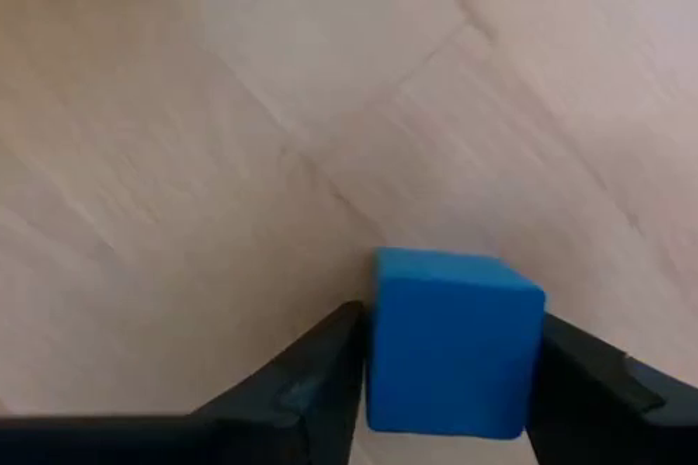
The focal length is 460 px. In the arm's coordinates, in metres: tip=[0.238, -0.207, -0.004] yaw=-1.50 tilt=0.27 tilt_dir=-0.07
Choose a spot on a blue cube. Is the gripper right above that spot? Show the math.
Blue cube: at (450, 343)
Where the gripper would land: (429, 329)
Offset right in the image ~ 0.000 m
Offset up in the image ~ 0.005 m (as if seen from straight overhead; perspective puts the point's pixel below the landing spot)
Image right, in the arm's axes = (cos(yaw), sin(yaw)) = (cos(-1.50), sin(-1.50)) = (0.071, -0.997)
Image up, in the arm's axes = (-sin(yaw), cos(yaw)) = (0.997, 0.071)
Move = offset right * image right + offset up * image up = 0.000 * (0.071, -0.997) + 0.005 * (0.997, 0.071) = (0.005, 0.000) m
Target = tip + move = (0.238, -0.207) + (0.005, 0.000) = (0.243, -0.207) m
Length of the move = sqrt(0.005**2 + 0.000**2) = 0.005 m
Lined up (within 0.02 m)? 0.005 < 0.02, so yes
